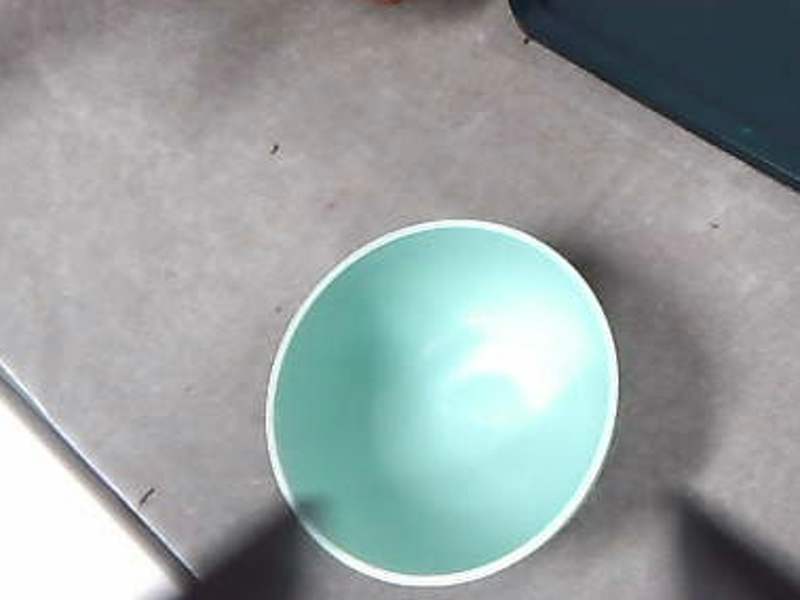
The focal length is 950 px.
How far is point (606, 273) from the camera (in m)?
0.364
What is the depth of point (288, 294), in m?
0.402
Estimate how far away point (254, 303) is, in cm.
40.5
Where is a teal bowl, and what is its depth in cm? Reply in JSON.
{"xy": [442, 402], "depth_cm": 36.2}
